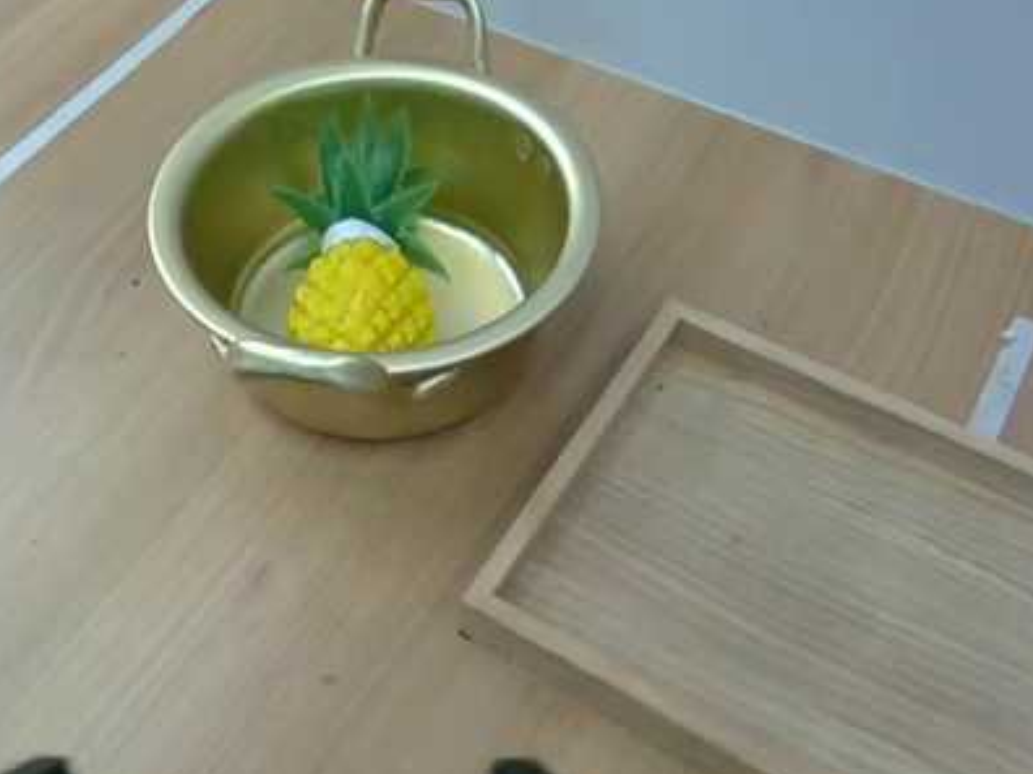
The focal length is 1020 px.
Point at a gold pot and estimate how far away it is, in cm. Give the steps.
Position in the image: (509, 225)
Opposite edges: (274, 78), (506, 390)
Apparent span = √((506 - 274)² + (390 - 78)²) = 389 px
Physical span ≈ 15.6 cm
Distance = focal length · physical span / apparent span = 1020 · 15.6 / 389 = 40.9 cm
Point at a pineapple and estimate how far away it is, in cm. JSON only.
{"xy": [366, 298], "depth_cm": 36.0}
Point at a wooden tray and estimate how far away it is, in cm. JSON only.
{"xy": [950, 655], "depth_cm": 33.9}
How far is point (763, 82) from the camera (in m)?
0.47
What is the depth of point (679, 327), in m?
0.40
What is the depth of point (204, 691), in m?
0.35
